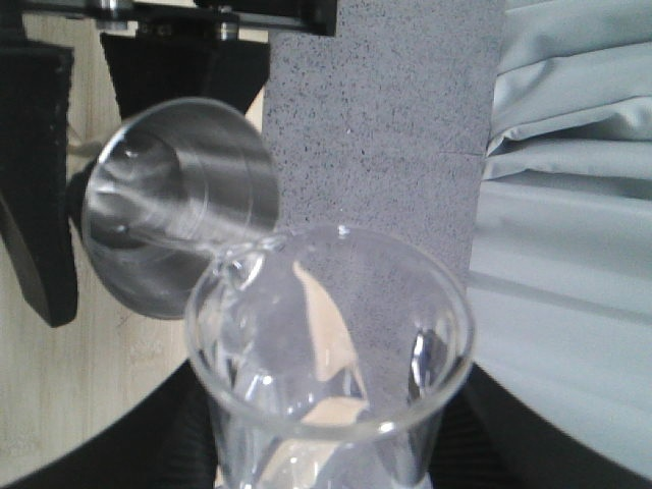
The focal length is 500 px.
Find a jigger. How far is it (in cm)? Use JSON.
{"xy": [181, 182], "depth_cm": 11.7}
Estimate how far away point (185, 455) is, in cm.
8.0
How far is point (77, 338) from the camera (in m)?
0.232
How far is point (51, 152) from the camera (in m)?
0.097
